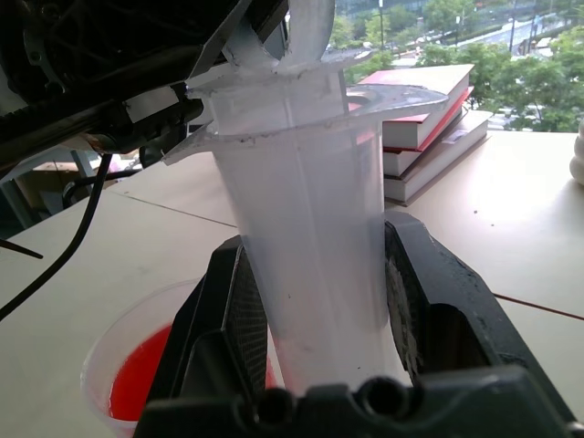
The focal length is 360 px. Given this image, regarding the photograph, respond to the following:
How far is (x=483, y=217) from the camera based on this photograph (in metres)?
0.367

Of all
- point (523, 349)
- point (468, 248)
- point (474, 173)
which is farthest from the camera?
point (474, 173)

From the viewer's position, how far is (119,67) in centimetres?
9.3

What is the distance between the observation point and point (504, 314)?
61 mm

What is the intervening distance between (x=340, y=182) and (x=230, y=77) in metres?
0.033

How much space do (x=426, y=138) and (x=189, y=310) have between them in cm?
39.6

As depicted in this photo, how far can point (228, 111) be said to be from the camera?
0.245 feet

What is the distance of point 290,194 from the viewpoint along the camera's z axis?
2.93 inches

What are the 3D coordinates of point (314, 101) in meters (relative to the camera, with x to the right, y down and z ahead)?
(0.005, -0.023, 0.071)

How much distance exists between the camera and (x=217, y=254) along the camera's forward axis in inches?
3.37

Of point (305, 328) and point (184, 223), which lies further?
point (184, 223)

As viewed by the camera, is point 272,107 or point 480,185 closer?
point 272,107

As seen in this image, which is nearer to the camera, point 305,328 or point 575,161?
point 305,328

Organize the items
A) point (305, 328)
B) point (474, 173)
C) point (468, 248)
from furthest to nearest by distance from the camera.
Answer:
point (474, 173) → point (468, 248) → point (305, 328)

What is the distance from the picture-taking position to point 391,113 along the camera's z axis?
0.072 metres

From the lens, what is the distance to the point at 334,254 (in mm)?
79

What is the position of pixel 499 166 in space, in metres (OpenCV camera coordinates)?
(0.272, -0.068, 0.456)

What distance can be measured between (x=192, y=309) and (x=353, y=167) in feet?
0.141

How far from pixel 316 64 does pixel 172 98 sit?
0.197ft

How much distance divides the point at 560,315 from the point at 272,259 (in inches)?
10.25

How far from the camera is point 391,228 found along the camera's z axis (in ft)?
0.272

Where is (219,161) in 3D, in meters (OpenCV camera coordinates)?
(-0.015, -0.013, 0.078)

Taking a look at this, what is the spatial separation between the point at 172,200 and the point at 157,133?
48.3cm
